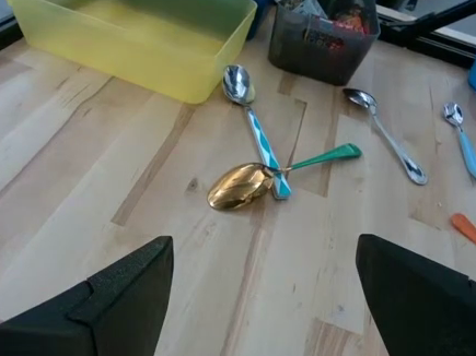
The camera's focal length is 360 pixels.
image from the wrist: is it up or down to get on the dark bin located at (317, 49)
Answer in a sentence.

Seen from the hand camera, aiming at the dark bin located at (317, 49) calls for a shift up.

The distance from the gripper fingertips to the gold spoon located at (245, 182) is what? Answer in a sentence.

The gold spoon located at (245, 182) lies roughly 21.5 cm from the fingertips.

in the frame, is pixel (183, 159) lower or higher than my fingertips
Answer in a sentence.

In the frame, pixel (183, 159) appears higher than the fingertips.

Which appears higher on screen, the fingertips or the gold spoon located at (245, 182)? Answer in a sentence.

In the picture, the gold spoon located at (245, 182) appears higher than the fingertips.

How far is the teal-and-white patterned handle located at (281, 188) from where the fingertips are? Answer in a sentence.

The distance from the fingertips to the teal-and-white patterned handle located at (281, 188) is 23.2 cm.

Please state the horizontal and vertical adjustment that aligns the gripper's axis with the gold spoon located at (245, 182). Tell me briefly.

Shift 0.1 cm left and 5.1 cm down.

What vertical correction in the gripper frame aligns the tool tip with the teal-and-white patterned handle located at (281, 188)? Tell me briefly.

It's 6.0 cm down.

